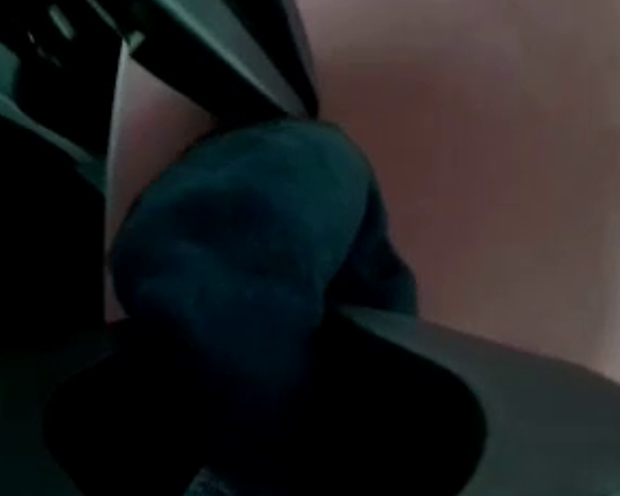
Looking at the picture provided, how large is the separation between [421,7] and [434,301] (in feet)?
0.475

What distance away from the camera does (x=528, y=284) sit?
0.104m

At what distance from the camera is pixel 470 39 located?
0.415 feet

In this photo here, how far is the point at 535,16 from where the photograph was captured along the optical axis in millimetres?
119

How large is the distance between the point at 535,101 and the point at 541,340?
91 millimetres

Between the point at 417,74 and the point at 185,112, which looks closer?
the point at 417,74

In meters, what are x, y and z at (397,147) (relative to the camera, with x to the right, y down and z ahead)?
(0.036, -0.039, 0.126)

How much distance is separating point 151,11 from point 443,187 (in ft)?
0.381

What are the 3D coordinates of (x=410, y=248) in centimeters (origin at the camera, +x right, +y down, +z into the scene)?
(3.6, 0.1, 11.7)

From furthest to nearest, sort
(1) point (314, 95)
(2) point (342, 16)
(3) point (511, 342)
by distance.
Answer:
(2) point (342, 16) → (1) point (314, 95) → (3) point (511, 342)

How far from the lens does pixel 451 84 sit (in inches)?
4.93

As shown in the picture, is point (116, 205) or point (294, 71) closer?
point (294, 71)

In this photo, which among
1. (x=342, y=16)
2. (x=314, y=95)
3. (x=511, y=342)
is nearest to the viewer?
(x=511, y=342)

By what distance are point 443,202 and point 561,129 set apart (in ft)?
0.192

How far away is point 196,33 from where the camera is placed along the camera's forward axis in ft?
0.247

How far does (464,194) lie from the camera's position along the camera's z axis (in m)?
0.116

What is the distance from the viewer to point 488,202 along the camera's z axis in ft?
0.371

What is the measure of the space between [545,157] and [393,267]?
7.2 cm

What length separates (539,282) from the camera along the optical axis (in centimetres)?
10.3

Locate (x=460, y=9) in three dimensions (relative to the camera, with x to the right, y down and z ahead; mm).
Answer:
(83, -116, 131)

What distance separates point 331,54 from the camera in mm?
145

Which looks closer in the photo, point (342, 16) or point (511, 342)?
point (511, 342)
